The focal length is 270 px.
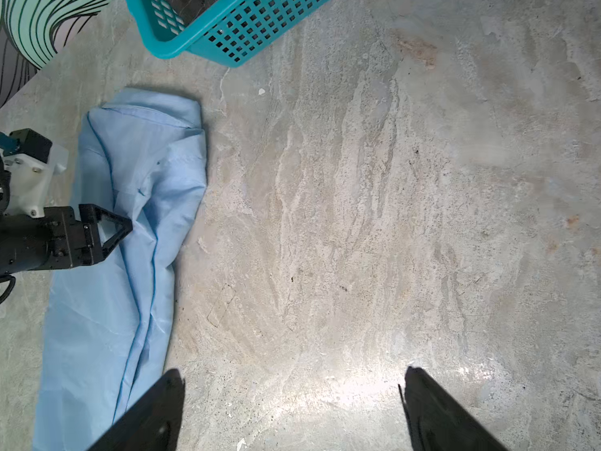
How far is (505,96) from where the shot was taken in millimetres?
255

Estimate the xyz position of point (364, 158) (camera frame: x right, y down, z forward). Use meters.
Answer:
(0.068, -0.067, 0.291)

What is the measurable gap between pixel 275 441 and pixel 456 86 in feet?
1.341

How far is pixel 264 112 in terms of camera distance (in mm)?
327

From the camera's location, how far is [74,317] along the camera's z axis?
1.348 feet

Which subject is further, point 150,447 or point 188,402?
point 188,402

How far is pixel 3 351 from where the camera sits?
488 millimetres

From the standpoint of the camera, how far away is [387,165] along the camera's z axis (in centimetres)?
28.4

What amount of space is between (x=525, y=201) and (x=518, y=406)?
0.567 feet

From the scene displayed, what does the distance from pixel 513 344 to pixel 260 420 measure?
0.911 feet

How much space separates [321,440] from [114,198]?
0.404 meters

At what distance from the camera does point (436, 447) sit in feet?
0.265

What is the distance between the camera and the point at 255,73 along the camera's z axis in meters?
0.331

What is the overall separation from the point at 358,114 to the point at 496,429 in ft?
1.022

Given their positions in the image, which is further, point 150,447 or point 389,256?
point 389,256

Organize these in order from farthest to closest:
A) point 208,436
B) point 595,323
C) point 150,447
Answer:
1. point 208,436
2. point 595,323
3. point 150,447

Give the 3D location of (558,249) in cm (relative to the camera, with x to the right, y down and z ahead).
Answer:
(22.2, 1.9, 24.2)

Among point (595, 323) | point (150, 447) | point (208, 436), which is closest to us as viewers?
point (150, 447)

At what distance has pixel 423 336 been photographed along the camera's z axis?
0.896ft

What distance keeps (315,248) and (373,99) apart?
6.31 inches

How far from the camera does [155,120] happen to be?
0.365 metres

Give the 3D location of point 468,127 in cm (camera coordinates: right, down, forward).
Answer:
(15.8, -8.6, 26.3)
